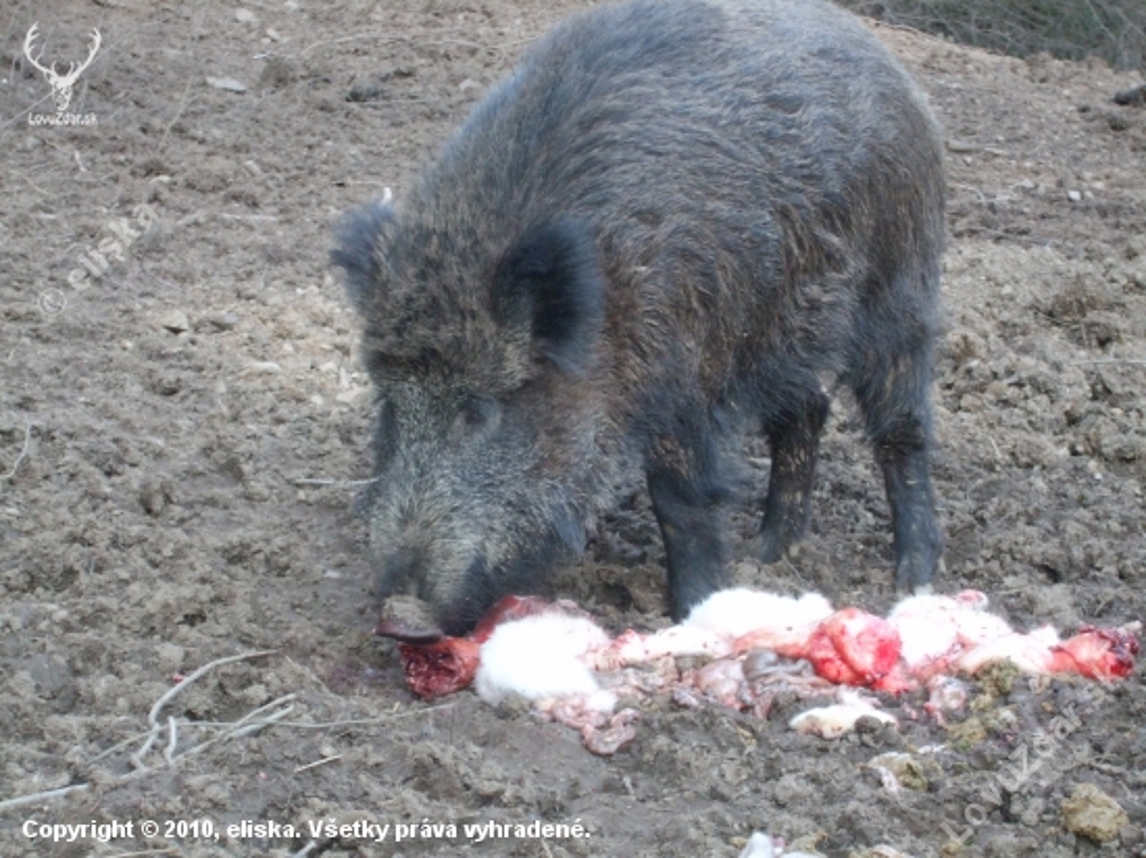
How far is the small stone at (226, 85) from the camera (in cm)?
900.8
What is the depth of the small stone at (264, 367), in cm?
605.3
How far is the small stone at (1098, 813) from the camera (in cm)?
317.8
